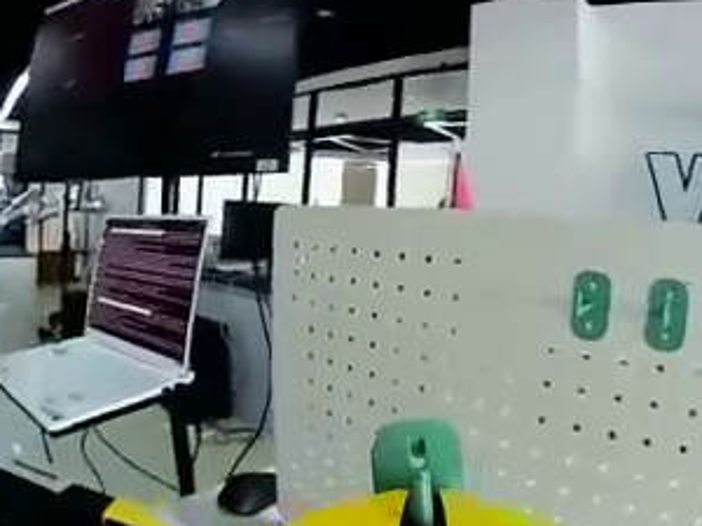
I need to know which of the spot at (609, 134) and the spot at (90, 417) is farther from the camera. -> The spot at (609, 134).
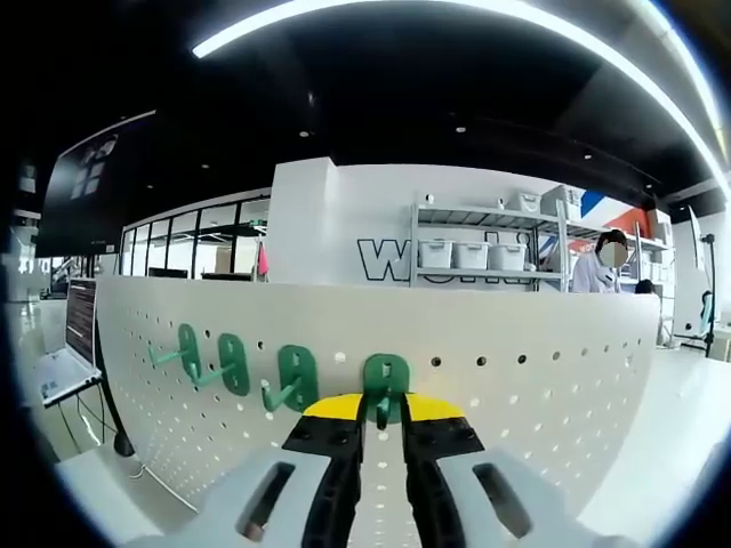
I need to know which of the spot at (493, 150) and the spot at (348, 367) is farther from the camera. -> The spot at (493, 150).
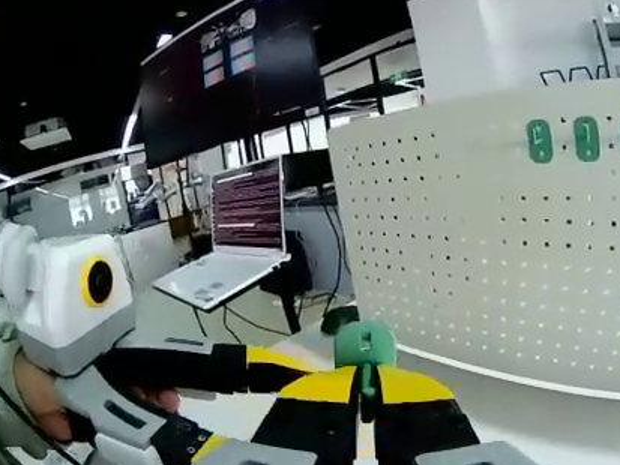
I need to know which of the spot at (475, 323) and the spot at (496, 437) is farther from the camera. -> The spot at (475, 323).
